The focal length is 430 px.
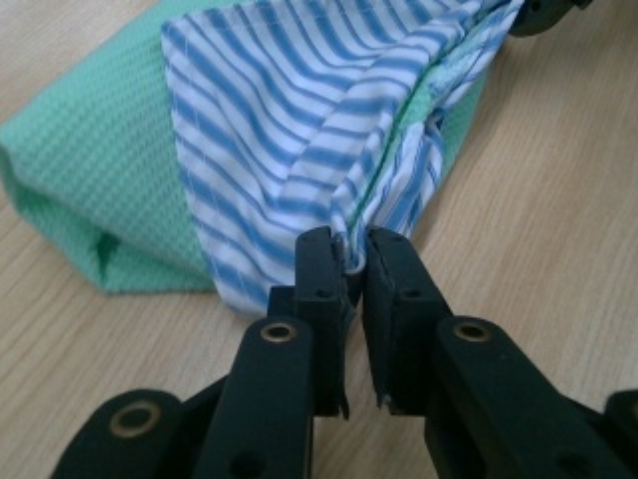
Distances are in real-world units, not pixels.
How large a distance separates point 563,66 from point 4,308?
0.209 m

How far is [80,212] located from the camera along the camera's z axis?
4.46 inches

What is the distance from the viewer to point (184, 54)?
127 mm

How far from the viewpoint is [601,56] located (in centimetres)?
16.8

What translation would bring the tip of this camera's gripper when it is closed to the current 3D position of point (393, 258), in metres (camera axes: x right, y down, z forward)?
(0.009, -0.004, -0.028)

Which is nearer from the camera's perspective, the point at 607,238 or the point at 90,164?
the point at 90,164

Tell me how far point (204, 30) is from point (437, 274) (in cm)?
10.2

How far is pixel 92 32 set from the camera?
0.182 meters

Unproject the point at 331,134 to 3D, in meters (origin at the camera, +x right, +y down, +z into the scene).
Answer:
(0.004, -0.029, 0.122)

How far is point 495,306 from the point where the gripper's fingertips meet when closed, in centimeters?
4.7

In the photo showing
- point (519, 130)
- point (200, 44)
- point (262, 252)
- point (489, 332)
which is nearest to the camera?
point (489, 332)

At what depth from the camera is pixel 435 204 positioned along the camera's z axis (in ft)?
0.459

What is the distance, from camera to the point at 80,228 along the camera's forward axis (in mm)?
113

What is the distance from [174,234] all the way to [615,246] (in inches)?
5.12

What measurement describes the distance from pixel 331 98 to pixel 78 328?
0.345 feet

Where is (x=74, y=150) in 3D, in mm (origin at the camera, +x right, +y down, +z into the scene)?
(-63, -23, 109)

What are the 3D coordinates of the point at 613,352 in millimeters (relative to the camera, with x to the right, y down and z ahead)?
(79, 30, 118)

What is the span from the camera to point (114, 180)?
114 mm

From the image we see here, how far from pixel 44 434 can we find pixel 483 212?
0.140 metres

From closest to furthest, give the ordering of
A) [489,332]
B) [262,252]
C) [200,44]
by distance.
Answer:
1. [489,332]
2. [262,252]
3. [200,44]

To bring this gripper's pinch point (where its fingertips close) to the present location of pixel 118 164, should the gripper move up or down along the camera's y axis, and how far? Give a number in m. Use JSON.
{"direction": "up", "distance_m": 0.028}

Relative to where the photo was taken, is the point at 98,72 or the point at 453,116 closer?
the point at 98,72

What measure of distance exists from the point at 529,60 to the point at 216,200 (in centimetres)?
13.2

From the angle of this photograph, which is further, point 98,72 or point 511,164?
point 511,164

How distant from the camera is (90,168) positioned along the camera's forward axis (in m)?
0.111

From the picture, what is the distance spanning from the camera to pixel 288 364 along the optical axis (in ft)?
0.206

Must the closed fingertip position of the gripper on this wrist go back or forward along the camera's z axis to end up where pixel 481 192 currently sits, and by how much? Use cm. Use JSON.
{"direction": "forward", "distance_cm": 2.8}
